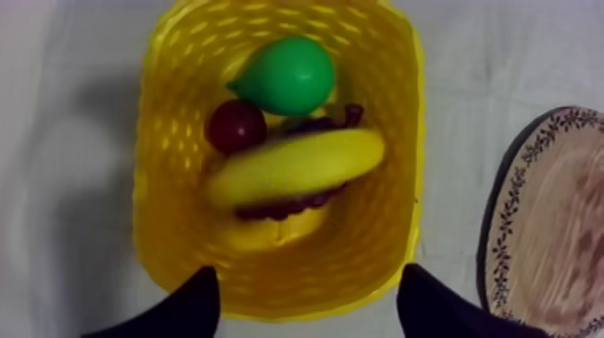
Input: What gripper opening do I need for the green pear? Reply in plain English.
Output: Probably around 72 mm.
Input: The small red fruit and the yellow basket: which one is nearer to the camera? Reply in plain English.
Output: Looks like the yellow basket.
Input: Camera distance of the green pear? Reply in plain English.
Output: Maybe 267 mm.
